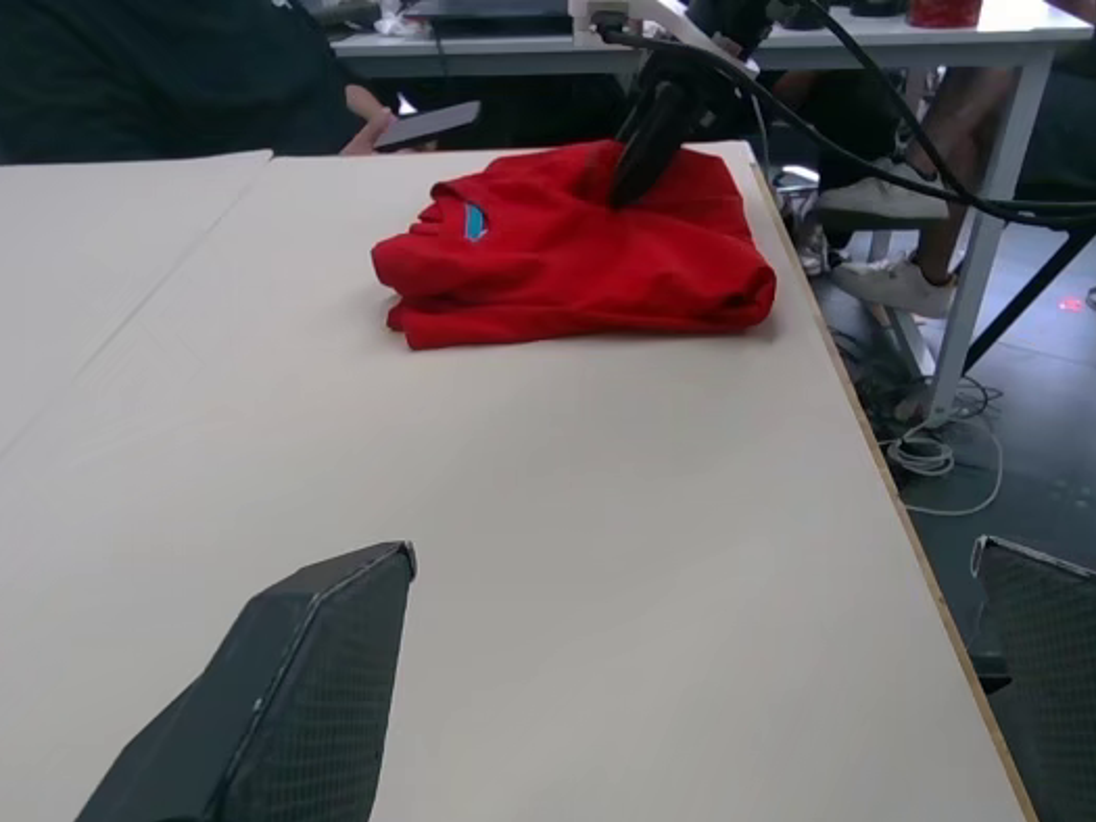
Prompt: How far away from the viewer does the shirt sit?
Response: approximately 45.5 cm

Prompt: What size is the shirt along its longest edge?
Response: approximately 21.2 cm

